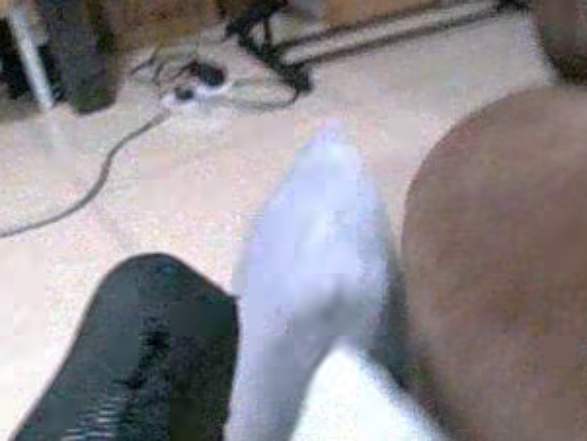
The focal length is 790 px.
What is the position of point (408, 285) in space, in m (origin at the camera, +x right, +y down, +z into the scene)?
(0.075, 0.043, 0.506)

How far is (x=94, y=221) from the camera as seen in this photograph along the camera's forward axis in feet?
4.44

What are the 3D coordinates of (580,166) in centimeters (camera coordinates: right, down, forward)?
(19.0, -3.5, 51.0)

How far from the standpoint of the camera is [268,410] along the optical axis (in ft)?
1.75

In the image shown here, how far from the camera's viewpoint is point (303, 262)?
51.6cm

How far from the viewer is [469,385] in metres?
0.41

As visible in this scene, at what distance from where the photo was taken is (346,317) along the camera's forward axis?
49.7 cm

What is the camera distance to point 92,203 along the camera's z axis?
140.7 cm

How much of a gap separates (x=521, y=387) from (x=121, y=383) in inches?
13.57

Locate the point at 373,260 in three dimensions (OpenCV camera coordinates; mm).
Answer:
(56, 28, 541)

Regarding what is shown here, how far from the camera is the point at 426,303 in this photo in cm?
47.2

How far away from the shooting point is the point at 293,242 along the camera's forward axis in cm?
53.7

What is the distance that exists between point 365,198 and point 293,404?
17.2cm

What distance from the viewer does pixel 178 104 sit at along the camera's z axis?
66.03 inches

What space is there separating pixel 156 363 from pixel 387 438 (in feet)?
1.17
